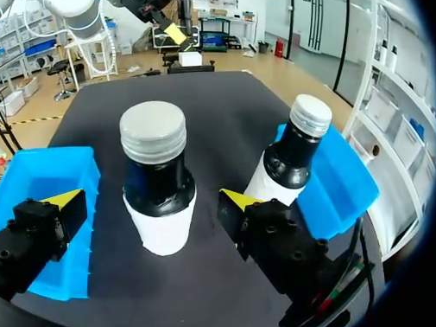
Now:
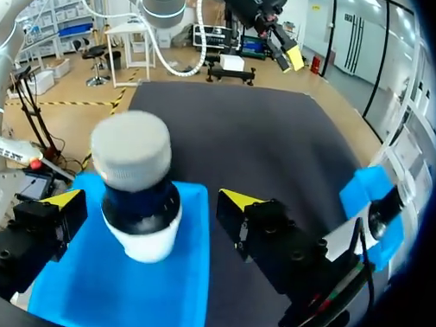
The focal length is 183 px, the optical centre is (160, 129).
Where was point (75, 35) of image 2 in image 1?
[40, 53]
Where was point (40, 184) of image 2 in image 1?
hidden
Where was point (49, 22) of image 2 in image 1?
[15, 42]
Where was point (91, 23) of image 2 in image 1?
[55, 39]
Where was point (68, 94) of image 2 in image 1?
[38, 111]
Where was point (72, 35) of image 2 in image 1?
[38, 53]
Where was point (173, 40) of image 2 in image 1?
[134, 45]
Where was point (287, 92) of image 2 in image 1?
[221, 72]
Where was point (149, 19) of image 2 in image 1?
[74, 33]
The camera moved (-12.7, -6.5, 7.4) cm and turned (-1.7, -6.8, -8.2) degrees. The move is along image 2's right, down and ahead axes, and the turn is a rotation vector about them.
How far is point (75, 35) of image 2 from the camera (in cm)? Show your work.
In image 1: (40, 53)
Lens distortion: too large to triangulate
Estimated depth ≈ 327.6 cm
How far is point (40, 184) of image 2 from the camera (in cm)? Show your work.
In image 1: hidden, so can't triangulate
Estimated depth ≈ 74.0 cm
